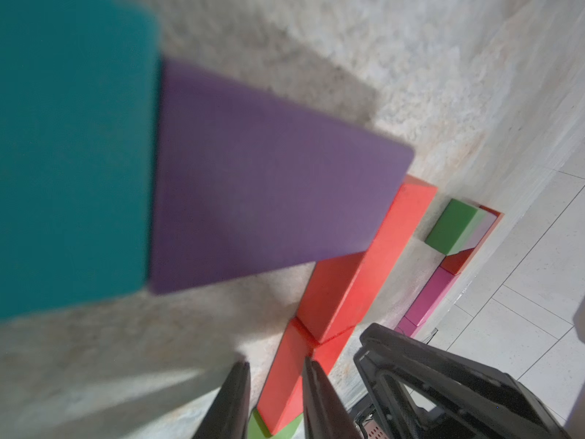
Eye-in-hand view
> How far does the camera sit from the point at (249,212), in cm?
About 3.7 cm.
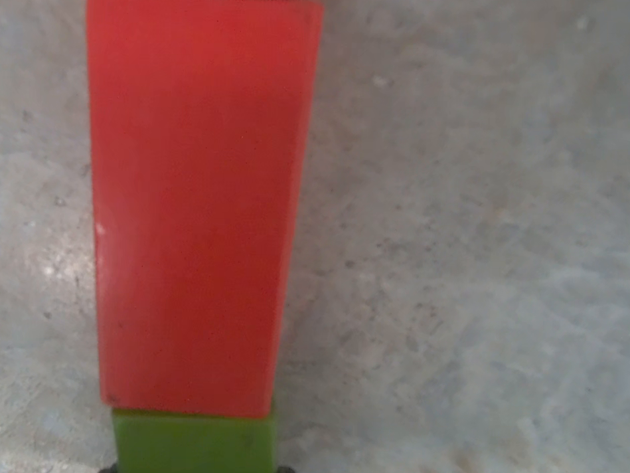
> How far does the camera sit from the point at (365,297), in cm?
About 9.0 cm.
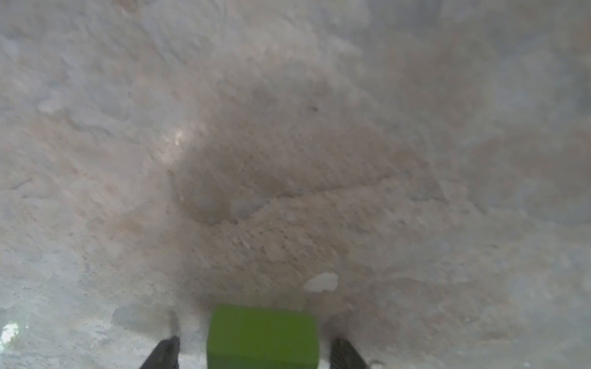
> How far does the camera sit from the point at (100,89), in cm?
About 6.2 cm.
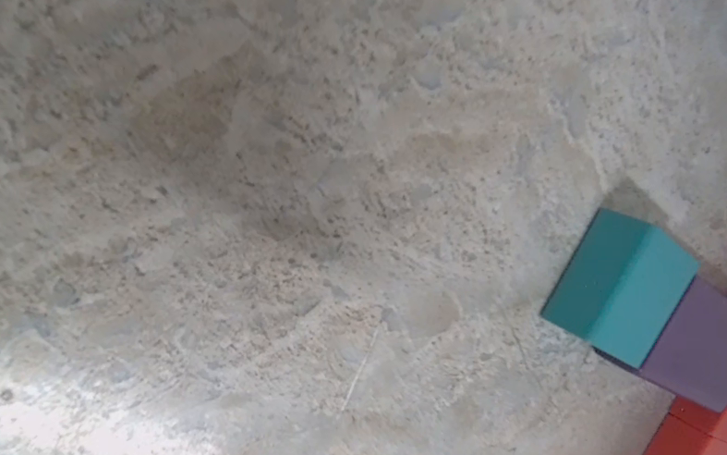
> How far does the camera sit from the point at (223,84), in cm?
About 10.0 cm.
